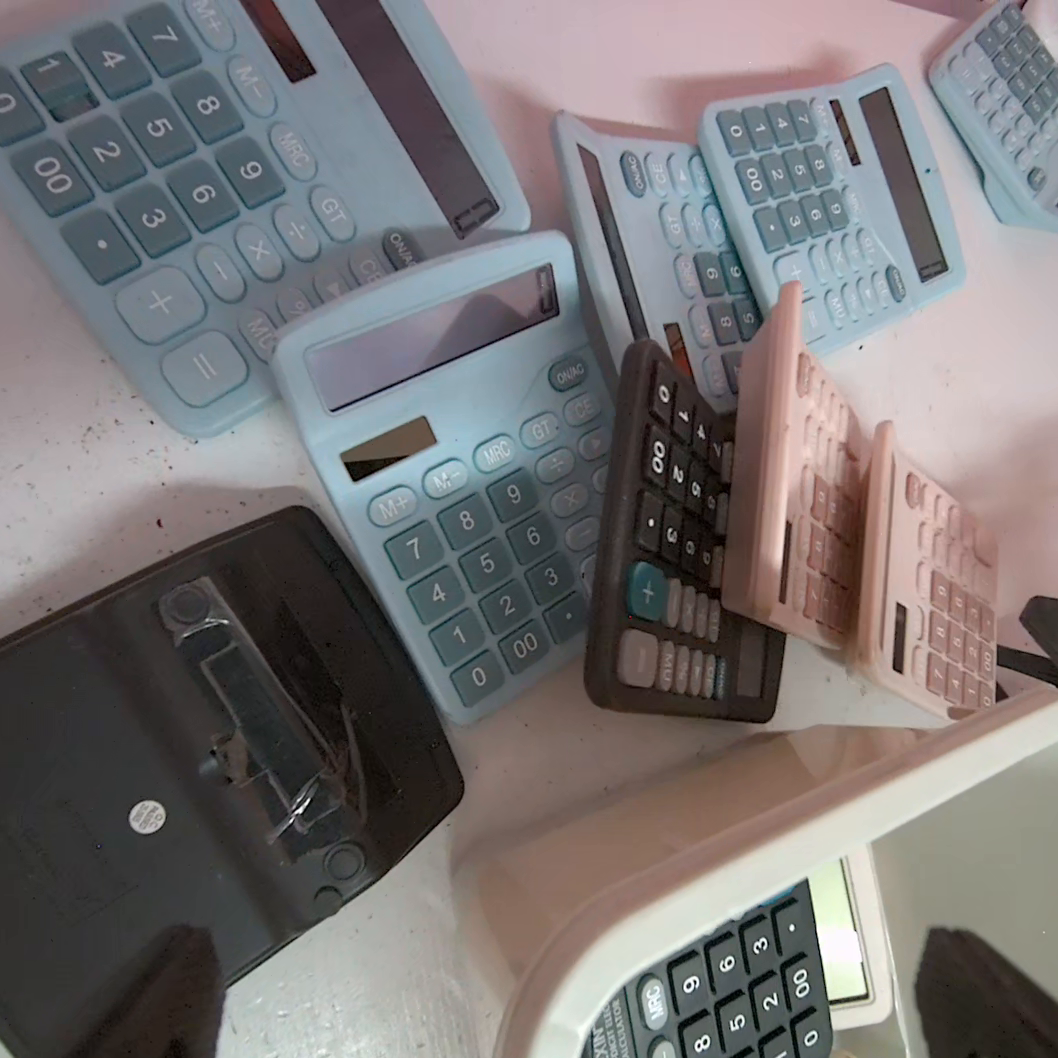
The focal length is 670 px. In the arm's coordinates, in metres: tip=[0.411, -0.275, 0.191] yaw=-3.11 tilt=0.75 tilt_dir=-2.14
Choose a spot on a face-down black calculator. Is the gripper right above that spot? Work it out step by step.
Face-down black calculator: at (127, 749)
Spot straight below the gripper: (397, 805)
Gap right in the picture ≈ -0.076 m
Gap up in the picture ≈ 0.020 m
Picture right, in the arm's axes = (cos(yaw), sin(yaw)) = (cos(-3.11), sin(-3.11)) = (-1.000, -0.032)
Picture up, in the arm's axes = (-sin(yaw), cos(yaw)) = (0.032, -1.000)
Move = gap right × picture right + gap up × picture up = -0.076 × (-1.000, -0.032) + 0.020 × (0.032, -1.000) = (0.077, -0.018) m
New position = tip + move = (0.411, -0.275) + (0.077, -0.018) = (0.488, -0.293) m
Distance to move = √(0.077² + (-0.018)²) = 0.079 m
Lined up (within 0.02 m)? 0.079 ≥ 0.02, so no
